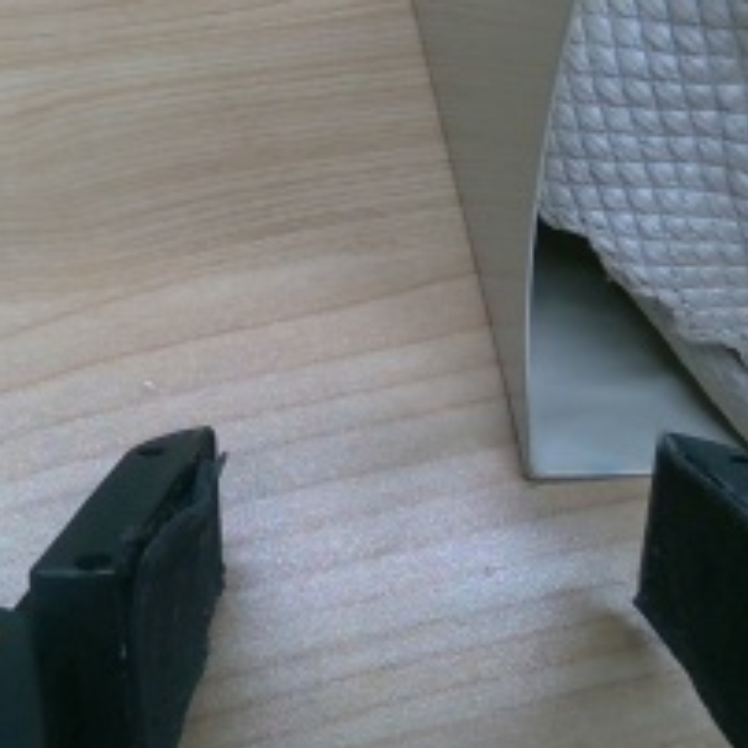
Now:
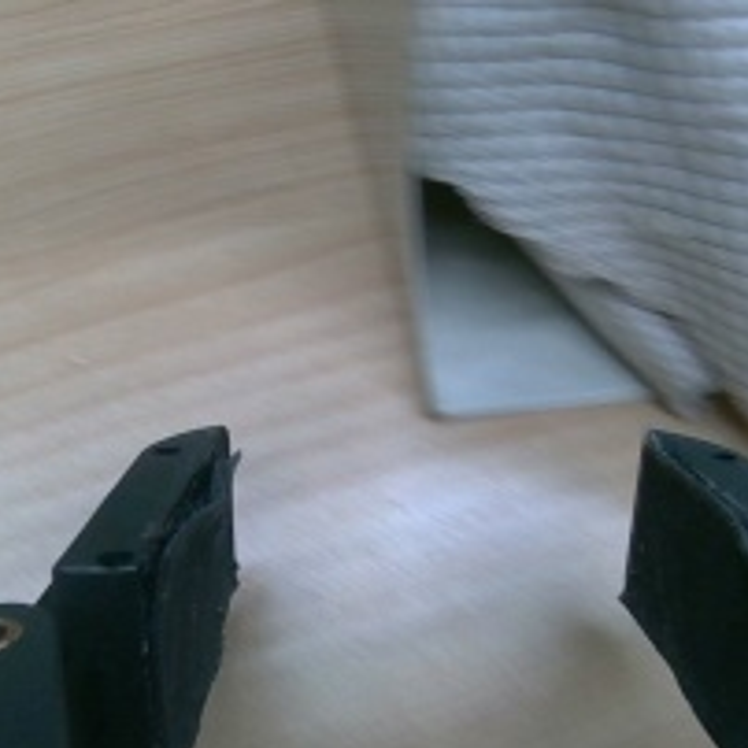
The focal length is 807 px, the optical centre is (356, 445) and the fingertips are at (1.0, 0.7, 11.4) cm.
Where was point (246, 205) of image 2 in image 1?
[333, 228]
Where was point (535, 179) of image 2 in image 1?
[669, 236]
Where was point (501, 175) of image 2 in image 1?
[636, 230]
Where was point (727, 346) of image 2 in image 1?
out of view
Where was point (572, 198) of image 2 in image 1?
[704, 258]
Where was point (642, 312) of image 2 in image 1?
out of view
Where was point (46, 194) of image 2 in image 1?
[122, 201]
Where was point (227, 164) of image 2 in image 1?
[314, 183]
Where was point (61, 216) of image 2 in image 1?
[136, 226]
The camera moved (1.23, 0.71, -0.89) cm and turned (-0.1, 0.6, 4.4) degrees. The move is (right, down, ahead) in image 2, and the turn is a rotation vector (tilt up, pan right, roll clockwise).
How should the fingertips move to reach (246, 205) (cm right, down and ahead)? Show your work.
Match in image 1: (333, 228)
Lens distortion: small
Without the rotation = (333, 228) rotated by (0.1, -0.6, -4.4) degrees = (308, 229)
Shift in x = 308 − 246 = 62 px
Pixels from centre = 308 − 356 = -48 px
Depth = (focal length × move right − pixels from centre × move ahead) / shift = (807 × 1.23 − (-48) × (-0.89)) / 62 = (992.61 − 42.72) / 62 = 949.89 / 62 = 15.3 cm
Right of the camera = (x − centre x) × depth / focal length = (246 − 356) × 15.3 / 807 = -2.1 cm
Down from the camera = (y − centre y) × depth / focal length = (205 − 445) × 15.3 / 807 = -4.6 cm
Offset = (right, down, depth) − fingertips = (-2.1, -4.6, 15.3) − (1.0, 0.7, 11.4) = (-3.1, -5.3, 3.9) cm
If I closed now, would that point be between the fingertips? no
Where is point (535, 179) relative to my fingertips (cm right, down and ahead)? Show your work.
Match in image 1: (669, 236)
Lens distortion: small
Without the rotation = (669, 236) rotated by (0.1, -0.6, -4.4) degrees = (643, 212)
Shift in x = 643 − 535 = 108 px
Pixels from centre = 643 − 356 = 287 px
Depth = (focal length × move right − pixels from centre × move ahead) / shift = (807 × 1.23 − 287 × (-0.89)) / 108 = (992.61 − (-255.43)) / 108 = 1248.04 / 108 = 11.6 cm
Right of the camera = (x − centre x) × depth / focal length = (535 − 356) × 11.6 / 807 = 2.6 cm
Down from the camera = (y − centre y) × depth / focal length = (179 − 445) × 11.6 / 807 = -3.8 cm
Offset = (right, down, depth) − fingertips = (2.6, -3.8, 11.6) − (1.0, 0.7, 11.4) = (1.6, -4.5, 0.2) cm
If I closed now, would that point be between the fingertips? no
